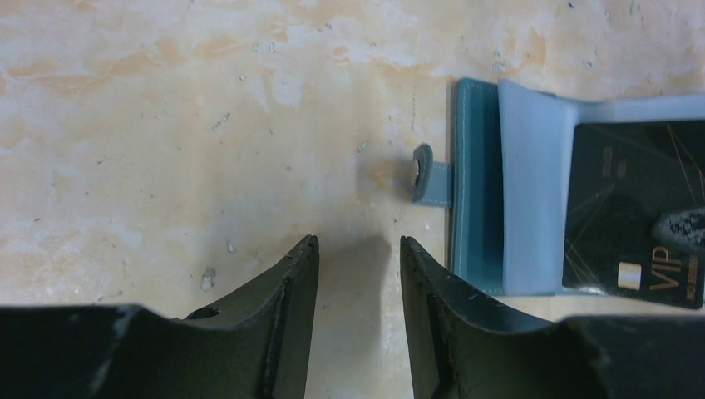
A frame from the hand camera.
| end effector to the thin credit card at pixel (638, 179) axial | 3.4 centimeters |
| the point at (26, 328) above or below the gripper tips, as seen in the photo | Below |
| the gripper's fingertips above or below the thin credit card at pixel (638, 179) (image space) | Below |
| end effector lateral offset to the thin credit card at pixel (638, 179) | Right by 13.2 centimeters |
